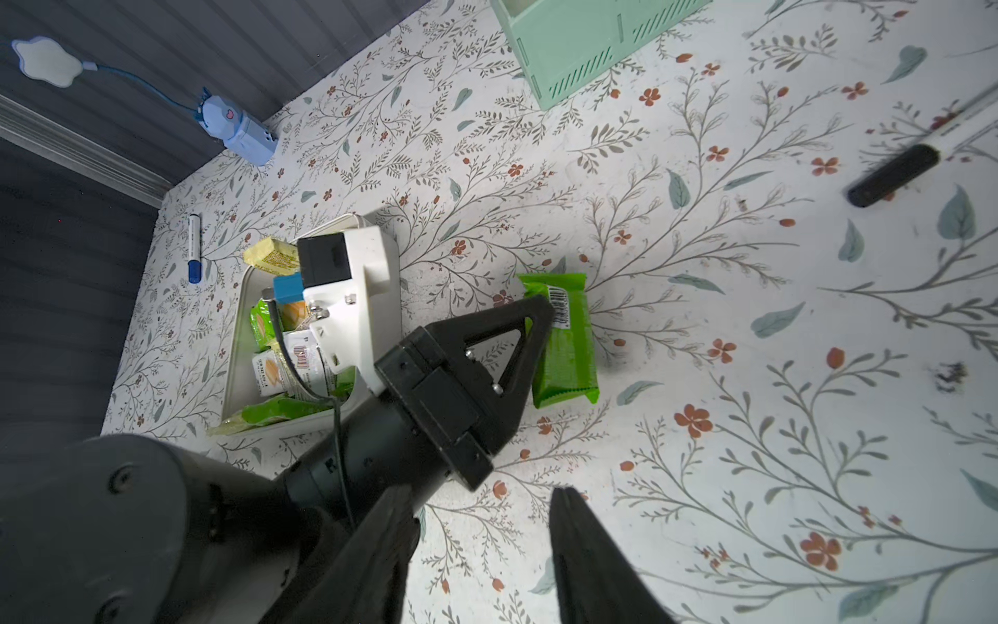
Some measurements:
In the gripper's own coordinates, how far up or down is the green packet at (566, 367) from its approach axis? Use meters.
down: 0.042m
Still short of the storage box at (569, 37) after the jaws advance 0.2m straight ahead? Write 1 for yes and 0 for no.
1
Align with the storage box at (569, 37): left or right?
right
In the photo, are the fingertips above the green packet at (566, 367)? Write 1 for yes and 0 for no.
0
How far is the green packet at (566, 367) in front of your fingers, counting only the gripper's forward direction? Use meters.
roughly 0.117m
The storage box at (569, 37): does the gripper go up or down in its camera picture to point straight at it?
up
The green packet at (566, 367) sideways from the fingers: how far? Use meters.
right: 0.050m
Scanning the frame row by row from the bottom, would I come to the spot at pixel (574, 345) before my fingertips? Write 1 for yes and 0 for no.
0
